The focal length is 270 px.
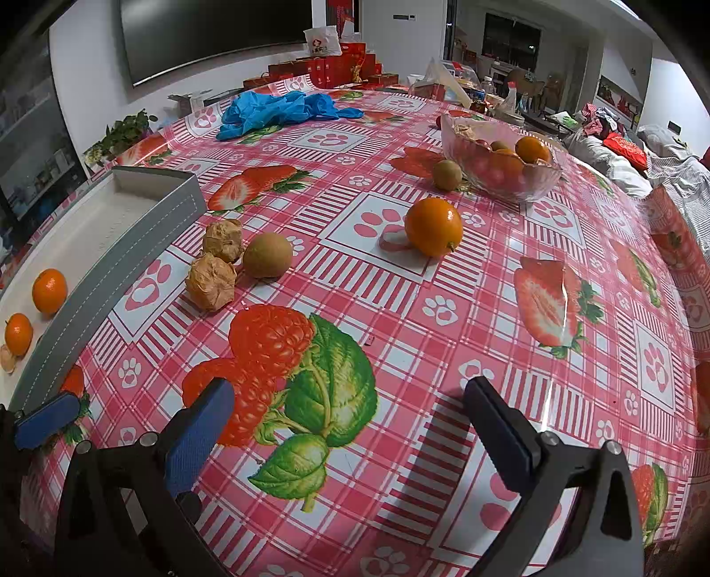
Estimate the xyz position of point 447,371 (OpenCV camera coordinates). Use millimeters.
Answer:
(46, 31, 117)

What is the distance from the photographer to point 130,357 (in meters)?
0.118

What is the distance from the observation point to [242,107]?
12.95 inches

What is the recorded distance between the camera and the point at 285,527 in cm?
7.8

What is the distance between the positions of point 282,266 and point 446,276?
9.2cm

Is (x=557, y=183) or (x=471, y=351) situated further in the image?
(x=557, y=183)

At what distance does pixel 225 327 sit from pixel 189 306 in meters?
0.031

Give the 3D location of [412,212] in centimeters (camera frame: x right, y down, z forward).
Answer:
(3.7, -5.2, 14.8)

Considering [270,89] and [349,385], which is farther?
[270,89]

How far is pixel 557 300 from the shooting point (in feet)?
0.457

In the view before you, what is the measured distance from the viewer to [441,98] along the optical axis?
0.518 metres

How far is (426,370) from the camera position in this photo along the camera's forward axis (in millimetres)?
118

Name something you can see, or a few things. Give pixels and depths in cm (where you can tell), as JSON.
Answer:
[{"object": "smooth loose orange", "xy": [434, 227], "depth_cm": 13.9}, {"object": "clear glass bowl", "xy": [528, 189]}, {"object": "fuzzy kiwi", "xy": [267, 254], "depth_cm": 13.6}]

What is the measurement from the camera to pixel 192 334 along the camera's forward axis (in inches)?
5.03

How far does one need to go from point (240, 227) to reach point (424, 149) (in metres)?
0.224

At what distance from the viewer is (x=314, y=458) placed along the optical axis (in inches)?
3.77

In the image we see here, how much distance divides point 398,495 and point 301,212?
0.180 meters
